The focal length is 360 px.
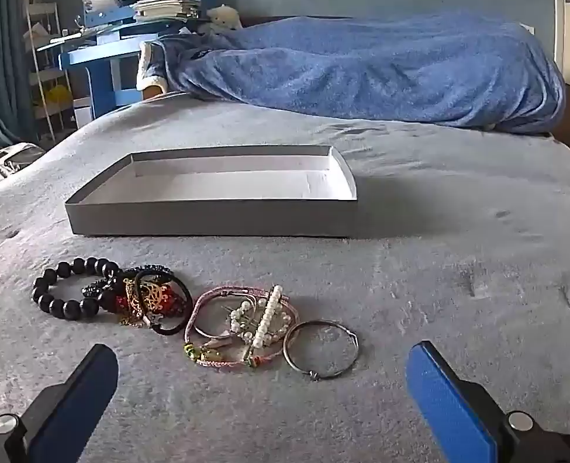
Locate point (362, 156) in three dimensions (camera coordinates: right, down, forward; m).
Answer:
(0.128, -0.124, 0.577)

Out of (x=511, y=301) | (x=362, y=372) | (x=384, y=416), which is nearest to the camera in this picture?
(x=384, y=416)

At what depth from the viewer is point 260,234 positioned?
333 mm

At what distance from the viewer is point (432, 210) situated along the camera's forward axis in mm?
393

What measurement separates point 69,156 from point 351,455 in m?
0.685

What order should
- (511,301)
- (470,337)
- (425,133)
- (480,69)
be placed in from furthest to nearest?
1. (480,69)
2. (425,133)
3. (511,301)
4. (470,337)

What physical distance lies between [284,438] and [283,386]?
0.111 ft

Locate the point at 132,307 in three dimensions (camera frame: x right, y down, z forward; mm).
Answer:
(-105, 52, 229)

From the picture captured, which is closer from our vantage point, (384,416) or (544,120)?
(384,416)

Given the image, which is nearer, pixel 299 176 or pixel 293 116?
pixel 299 176

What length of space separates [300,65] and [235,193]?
2.602 feet

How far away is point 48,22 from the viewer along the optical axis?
1656 millimetres

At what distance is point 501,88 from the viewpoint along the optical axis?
81.5cm

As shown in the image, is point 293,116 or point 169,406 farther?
point 293,116

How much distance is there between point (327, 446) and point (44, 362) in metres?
0.181

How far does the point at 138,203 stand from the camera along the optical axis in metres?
0.316

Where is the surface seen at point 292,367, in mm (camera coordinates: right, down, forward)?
(5, 77, 196)

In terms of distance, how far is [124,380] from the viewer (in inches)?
7.05

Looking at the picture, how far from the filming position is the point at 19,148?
4.754 feet

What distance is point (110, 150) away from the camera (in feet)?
2.073

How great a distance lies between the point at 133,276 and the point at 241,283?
8.8 cm

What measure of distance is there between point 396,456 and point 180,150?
45.5 cm

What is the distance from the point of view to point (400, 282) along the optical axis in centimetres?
27.2
